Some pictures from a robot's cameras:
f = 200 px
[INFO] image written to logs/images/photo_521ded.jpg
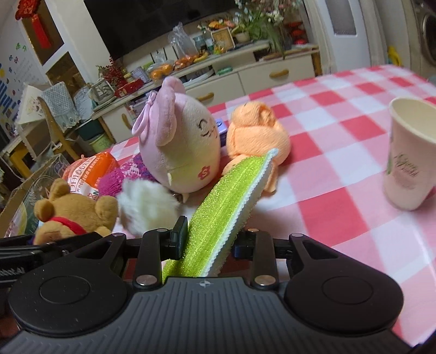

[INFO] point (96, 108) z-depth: 133.9 centimeters
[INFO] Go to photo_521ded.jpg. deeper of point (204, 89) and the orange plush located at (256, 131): Point (204, 89)
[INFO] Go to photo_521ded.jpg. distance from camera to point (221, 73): 116.2 centimeters
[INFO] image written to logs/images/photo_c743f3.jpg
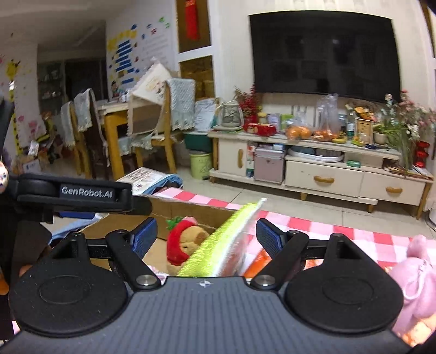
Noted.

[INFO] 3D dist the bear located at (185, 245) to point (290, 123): 118.0 centimeters
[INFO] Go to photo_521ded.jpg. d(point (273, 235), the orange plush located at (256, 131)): 10.1 centimeters
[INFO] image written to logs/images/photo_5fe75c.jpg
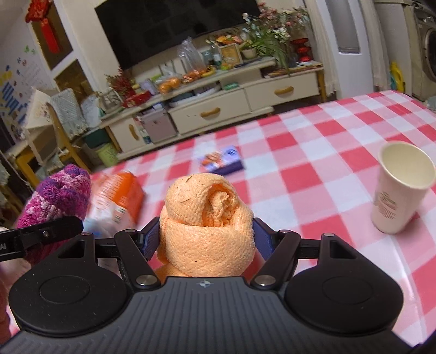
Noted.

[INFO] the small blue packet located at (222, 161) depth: 32.5 centimeters
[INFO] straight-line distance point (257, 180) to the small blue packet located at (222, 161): 6.4 centimeters
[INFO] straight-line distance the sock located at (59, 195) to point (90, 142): 172.9 centimeters
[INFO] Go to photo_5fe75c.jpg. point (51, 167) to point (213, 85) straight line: 154.3 centimeters
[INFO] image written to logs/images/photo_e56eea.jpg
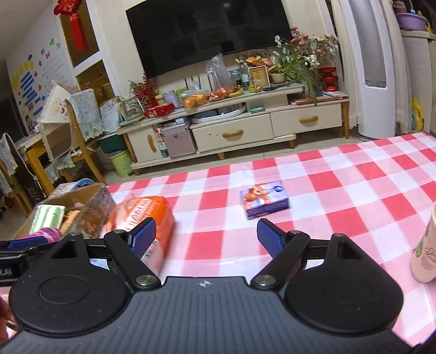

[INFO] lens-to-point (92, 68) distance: 148.4 centimeters
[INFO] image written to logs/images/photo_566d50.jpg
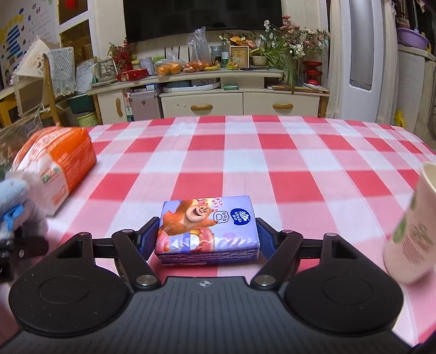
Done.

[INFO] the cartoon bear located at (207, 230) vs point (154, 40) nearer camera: The cartoon bear located at (207, 230)
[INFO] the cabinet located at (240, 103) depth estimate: 120.3 centimeters
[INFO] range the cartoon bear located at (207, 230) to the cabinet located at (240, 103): 119.8 centimeters
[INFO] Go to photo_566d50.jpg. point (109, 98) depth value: 127.6 centimeters
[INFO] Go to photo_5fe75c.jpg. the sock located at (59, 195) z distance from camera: 13.7 centimeters
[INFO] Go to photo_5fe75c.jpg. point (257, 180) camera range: 29.9 centimeters
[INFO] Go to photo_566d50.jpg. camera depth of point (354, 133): 29.9 centimeters
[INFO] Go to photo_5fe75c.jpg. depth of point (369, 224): 16.5 centimeters
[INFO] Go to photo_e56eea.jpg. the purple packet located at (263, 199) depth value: 29.3 centimeters
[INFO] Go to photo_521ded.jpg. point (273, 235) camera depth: 15.3 centimeters
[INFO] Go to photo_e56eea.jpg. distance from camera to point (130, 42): 134.1 centimeters
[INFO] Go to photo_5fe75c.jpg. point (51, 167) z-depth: 142.3 centimeters
